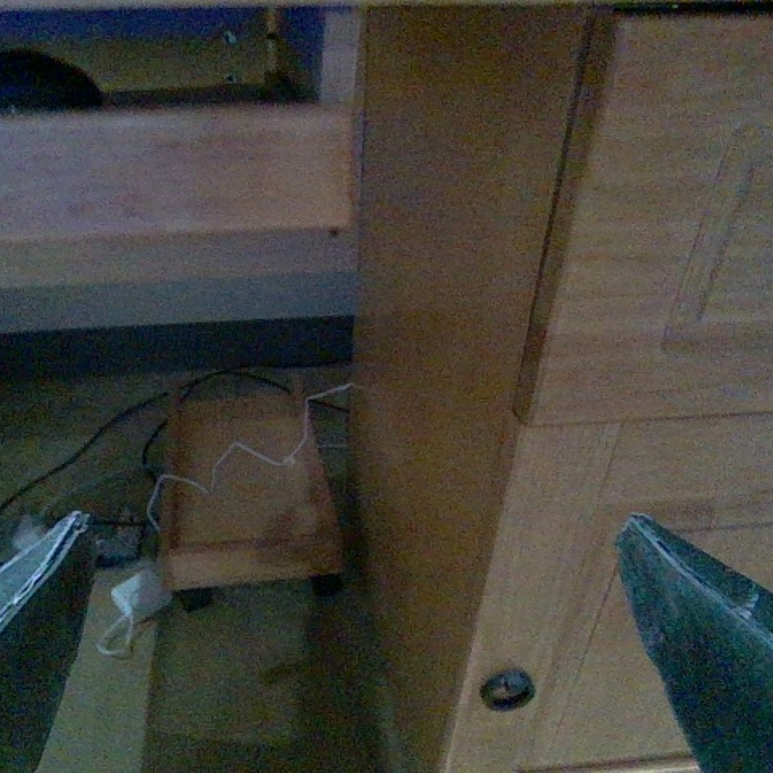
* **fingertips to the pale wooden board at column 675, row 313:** 28.4 cm
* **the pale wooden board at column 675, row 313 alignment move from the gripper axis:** 17.7 cm right; 5.2 cm down
